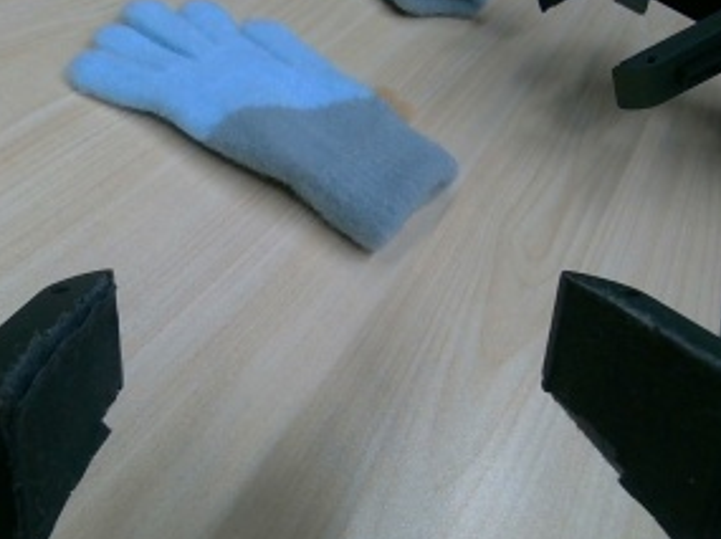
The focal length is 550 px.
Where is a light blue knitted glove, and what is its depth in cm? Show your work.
Location: (231, 79)
Opposite edges: (117, 23), (430, 195)
Span in pixels = √((430 - 117)² + (195 - 23)²) = 357 px
True span ≈ 13.0 cm
Distance = focal length × true span / span in pixels = 550 × 13.0 / 357 = 20.0 cm
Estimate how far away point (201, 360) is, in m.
0.141
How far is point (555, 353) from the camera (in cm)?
9.1
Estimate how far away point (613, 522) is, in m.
0.143
